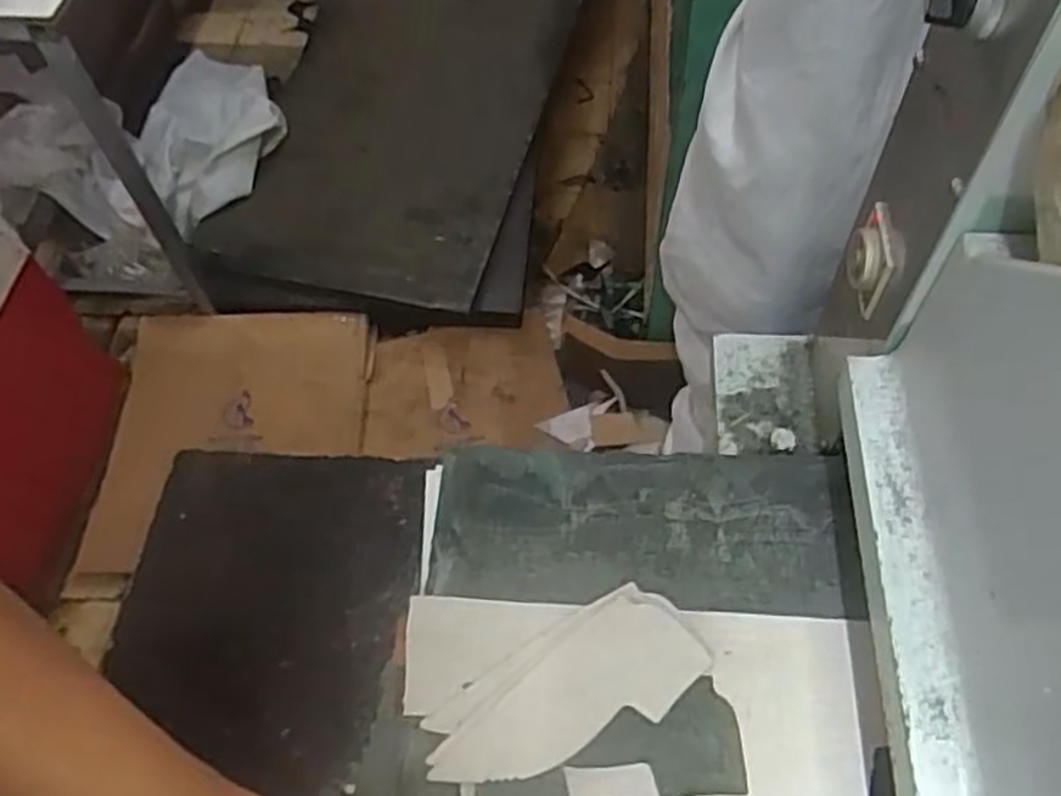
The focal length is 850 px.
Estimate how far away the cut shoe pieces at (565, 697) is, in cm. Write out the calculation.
Edges: (428, 777), (703, 639)
Physical size ~ 16.2 cm
Size in pixels = sqrt((703 - 428)**2 + (777 - 639)**2) = 308 px
Depth = focal length * physical size / size in pixels = 850 * 16.2 / 308 = 44.7 cm
